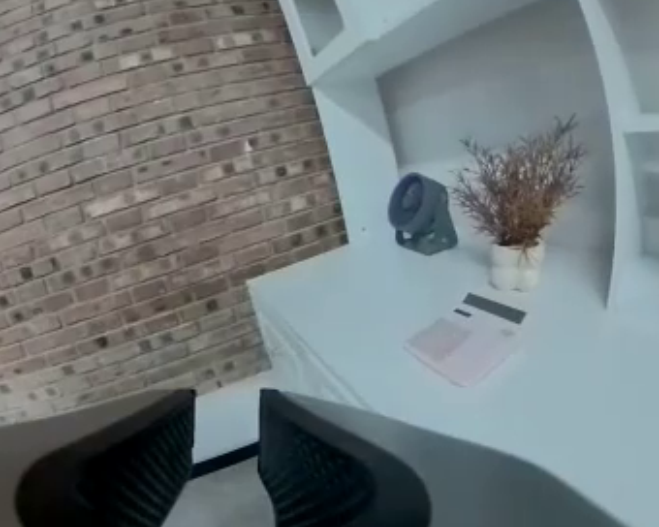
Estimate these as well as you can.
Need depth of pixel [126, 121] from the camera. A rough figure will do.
66 cm
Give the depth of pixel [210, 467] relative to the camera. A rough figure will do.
96 cm
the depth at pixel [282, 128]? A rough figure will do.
92 cm
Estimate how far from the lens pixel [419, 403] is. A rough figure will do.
34 cm
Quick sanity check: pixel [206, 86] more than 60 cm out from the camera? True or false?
true
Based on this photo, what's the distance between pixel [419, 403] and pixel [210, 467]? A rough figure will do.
105 cm
